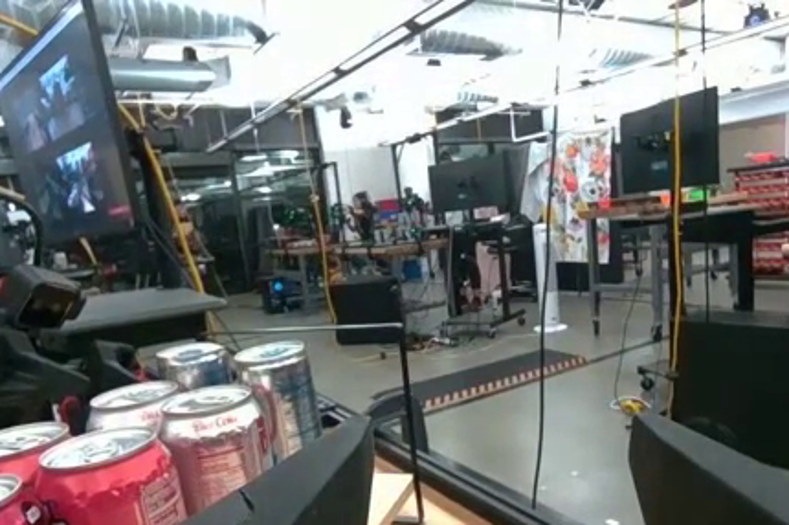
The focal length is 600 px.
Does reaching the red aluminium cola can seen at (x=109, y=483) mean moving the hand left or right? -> Left.
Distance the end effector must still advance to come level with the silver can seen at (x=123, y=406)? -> Approximately 24.2 centimetres.
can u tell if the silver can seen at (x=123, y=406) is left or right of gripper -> Left.
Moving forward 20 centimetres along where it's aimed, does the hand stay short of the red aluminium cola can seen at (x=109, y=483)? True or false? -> False.
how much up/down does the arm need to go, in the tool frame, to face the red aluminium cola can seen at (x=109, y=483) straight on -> 11.3 centimetres down.
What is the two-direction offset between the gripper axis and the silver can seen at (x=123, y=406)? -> 22.2 centimetres left, 12.1 centimetres down.
